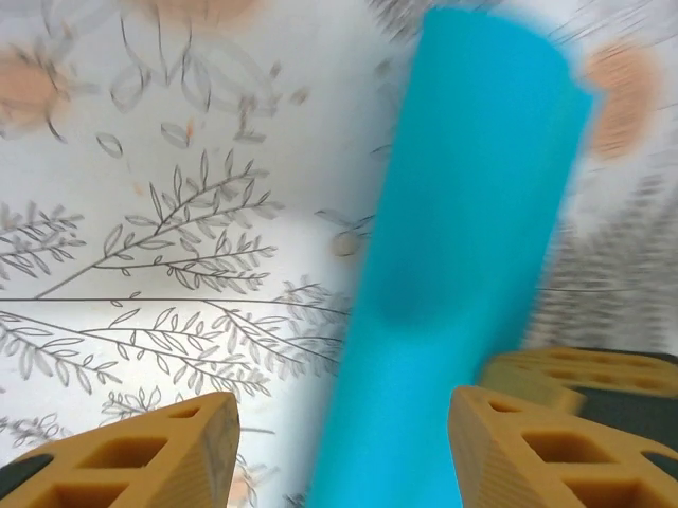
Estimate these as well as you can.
In the robot's wrist image, does the tool tip move up or down to aim at the blurred sheet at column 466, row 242?
(a) up
(b) down
Answer: a
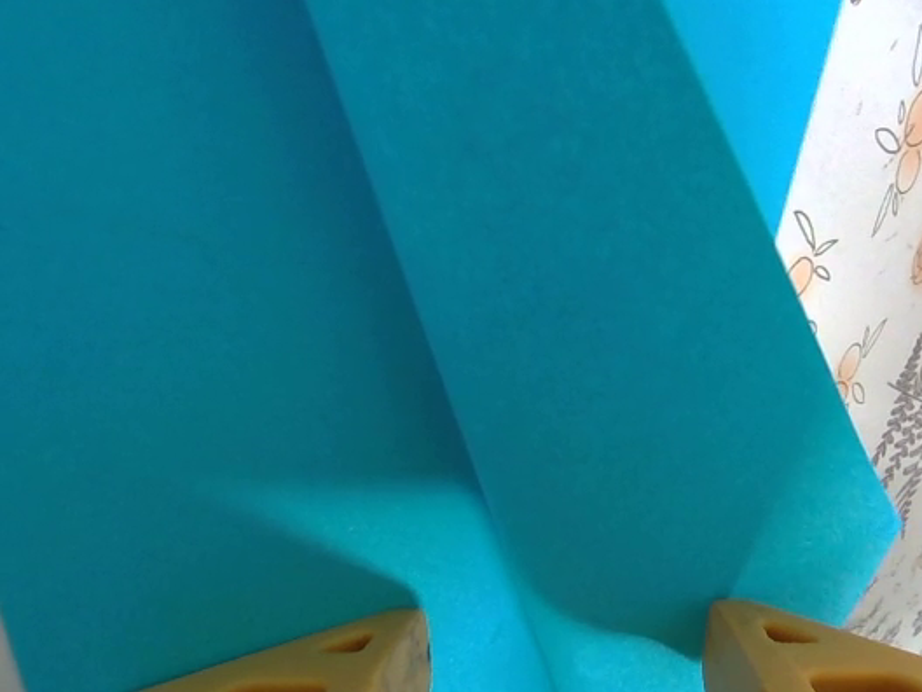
In the robot's wrist image, does the tool tip move up or down to aim at the turquoise paper at column 316, row 539?
(a) up
(b) down
Answer: a
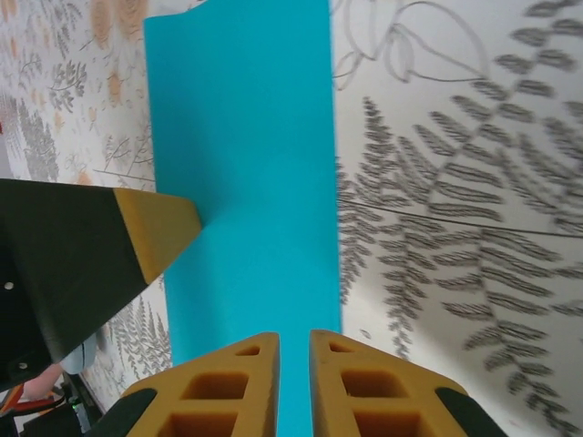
In the robot's wrist image, does the tool tip move up or down to aim at the paper at column 247, row 164?
(a) down
(b) up
Answer: b
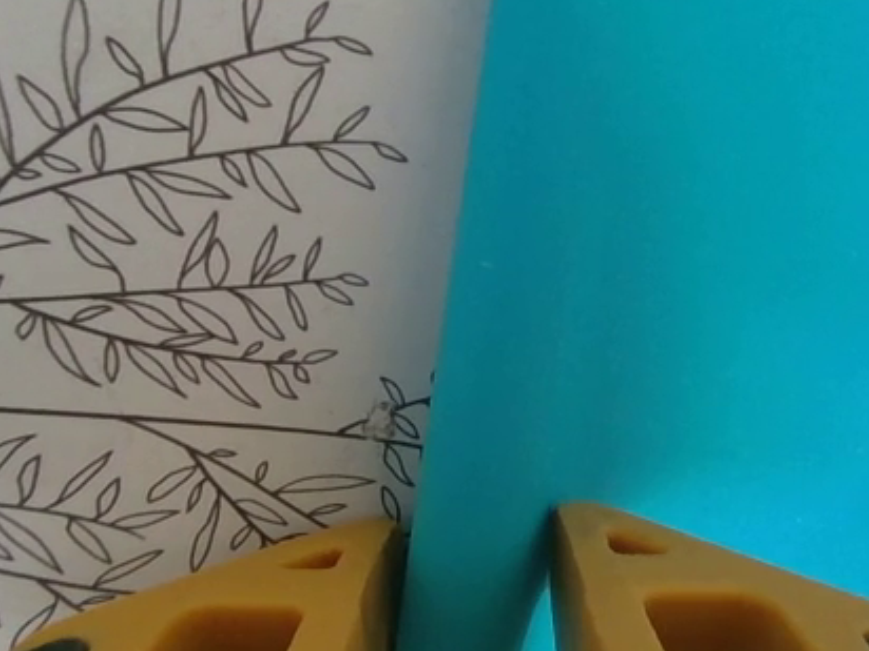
In the robot's wrist image, does the tool tip move up or down to aim at the paper at column 781, row 154?
(a) up
(b) down
Answer: a
